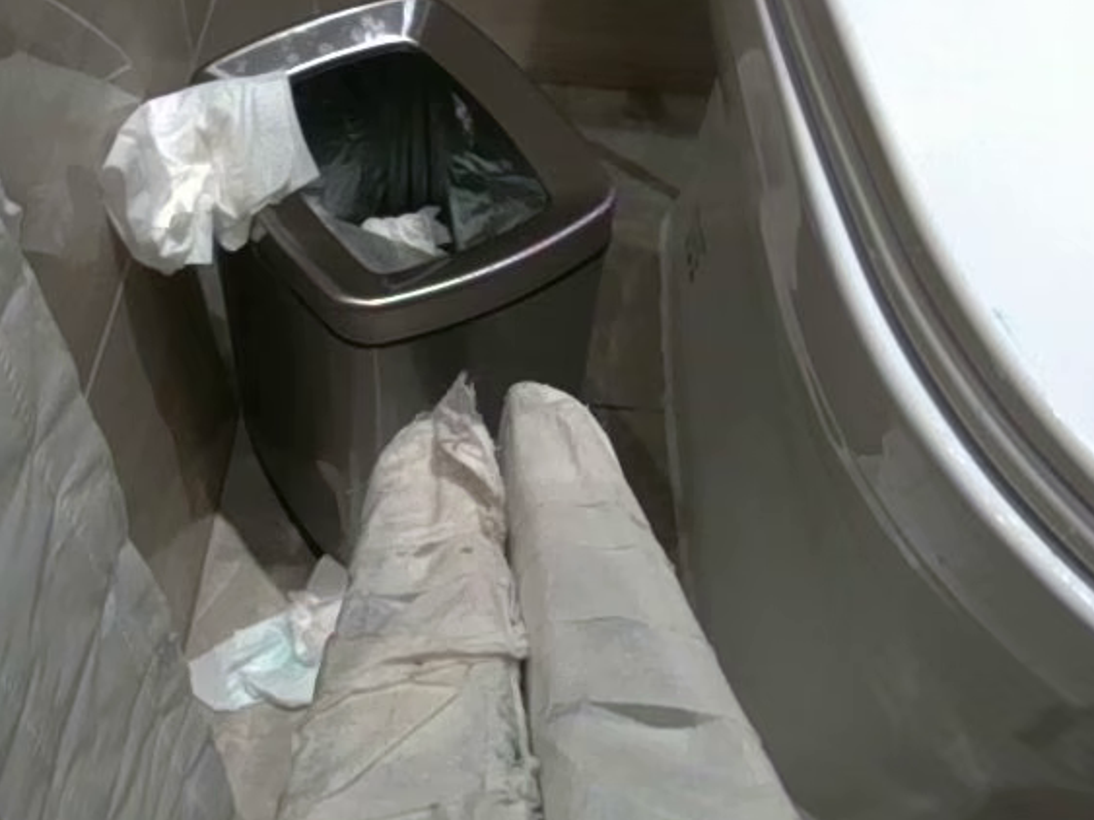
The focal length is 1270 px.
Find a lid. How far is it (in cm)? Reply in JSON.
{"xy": [434, 129], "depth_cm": 80.6}
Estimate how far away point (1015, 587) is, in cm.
40.8
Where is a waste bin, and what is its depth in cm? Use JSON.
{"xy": [374, 319], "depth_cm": 65.6}
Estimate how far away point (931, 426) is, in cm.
42.5
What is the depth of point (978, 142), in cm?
43.8
